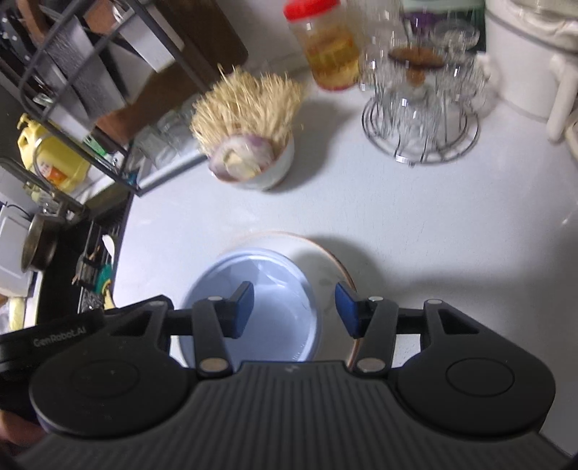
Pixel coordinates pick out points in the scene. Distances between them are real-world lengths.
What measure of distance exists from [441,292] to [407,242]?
0.066 metres

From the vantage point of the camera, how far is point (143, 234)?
1.511 ft

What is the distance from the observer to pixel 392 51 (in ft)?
0.696

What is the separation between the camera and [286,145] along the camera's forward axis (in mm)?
310

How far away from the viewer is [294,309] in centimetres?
22.3

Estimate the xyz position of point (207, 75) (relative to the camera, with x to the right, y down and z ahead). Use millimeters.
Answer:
(-144, -249, 390)

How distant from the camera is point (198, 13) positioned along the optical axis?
31.2cm

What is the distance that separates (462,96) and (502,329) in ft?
0.823

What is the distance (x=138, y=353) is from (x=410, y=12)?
0.414 metres

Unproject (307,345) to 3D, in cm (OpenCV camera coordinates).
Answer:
(1.0, 8.2, 16.5)

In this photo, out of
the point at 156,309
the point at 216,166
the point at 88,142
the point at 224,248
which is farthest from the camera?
the point at 88,142

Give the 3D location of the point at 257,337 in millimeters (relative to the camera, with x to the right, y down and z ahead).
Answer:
(-32, 105, 224)

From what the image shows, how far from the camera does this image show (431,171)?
0.949 feet

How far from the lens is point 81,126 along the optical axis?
0.348m

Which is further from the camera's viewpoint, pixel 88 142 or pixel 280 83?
pixel 88 142

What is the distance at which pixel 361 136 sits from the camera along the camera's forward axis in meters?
0.354

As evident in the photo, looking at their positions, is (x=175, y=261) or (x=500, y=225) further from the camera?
(x=175, y=261)

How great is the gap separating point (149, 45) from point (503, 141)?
1.635 ft

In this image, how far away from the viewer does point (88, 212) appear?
2.171 ft

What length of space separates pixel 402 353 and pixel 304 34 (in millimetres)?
446

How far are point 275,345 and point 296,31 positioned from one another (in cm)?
42.9

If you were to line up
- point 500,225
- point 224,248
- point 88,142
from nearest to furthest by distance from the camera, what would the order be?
1. point 500,225
2. point 224,248
3. point 88,142

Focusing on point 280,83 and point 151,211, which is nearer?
point 280,83
